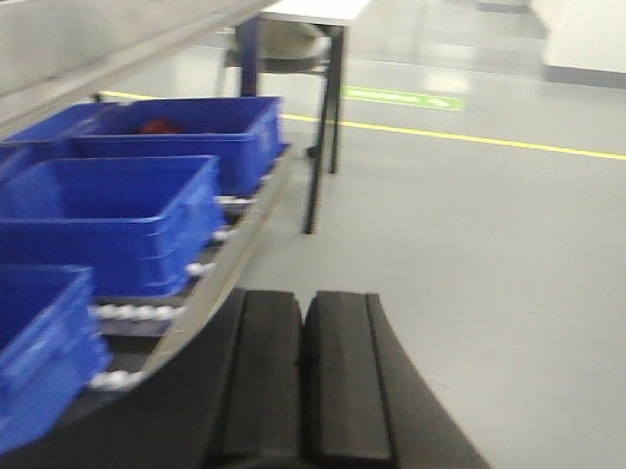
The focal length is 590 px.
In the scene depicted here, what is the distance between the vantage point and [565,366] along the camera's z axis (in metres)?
1.715

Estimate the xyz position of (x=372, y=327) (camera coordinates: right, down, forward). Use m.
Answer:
(0.011, 0.017, 0.111)

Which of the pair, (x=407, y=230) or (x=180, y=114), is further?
(x=407, y=230)

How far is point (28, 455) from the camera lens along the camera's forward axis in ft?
0.220

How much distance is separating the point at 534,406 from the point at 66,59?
1.457m

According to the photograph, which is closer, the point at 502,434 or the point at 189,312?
the point at 189,312

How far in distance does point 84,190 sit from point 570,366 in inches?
54.24

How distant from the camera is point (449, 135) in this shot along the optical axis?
3.365 metres

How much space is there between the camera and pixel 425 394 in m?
0.094

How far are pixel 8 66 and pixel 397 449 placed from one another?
48.3 cm

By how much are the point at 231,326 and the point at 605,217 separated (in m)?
2.748

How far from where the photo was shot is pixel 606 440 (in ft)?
4.896

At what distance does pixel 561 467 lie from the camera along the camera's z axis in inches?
55.90

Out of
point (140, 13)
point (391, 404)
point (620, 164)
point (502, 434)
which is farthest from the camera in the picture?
point (620, 164)

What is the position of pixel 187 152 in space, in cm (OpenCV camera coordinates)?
(-27.2, -17.8, 126.2)

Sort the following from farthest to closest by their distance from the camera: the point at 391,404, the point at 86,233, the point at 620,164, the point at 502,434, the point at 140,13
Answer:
the point at 620,164 → the point at 502,434 → the point at 86,233 → the point at 140,13 → the point at 391,404

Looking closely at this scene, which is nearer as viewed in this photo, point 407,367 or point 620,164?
point 407,367

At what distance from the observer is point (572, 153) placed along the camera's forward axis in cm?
320.6

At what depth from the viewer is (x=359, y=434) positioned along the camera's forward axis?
0.270ft

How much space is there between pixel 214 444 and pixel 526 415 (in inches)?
64.52

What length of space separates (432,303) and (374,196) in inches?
30.01

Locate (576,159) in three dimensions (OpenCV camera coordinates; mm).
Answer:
(1365, -391, 3118)

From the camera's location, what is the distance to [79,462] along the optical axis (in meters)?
0.067
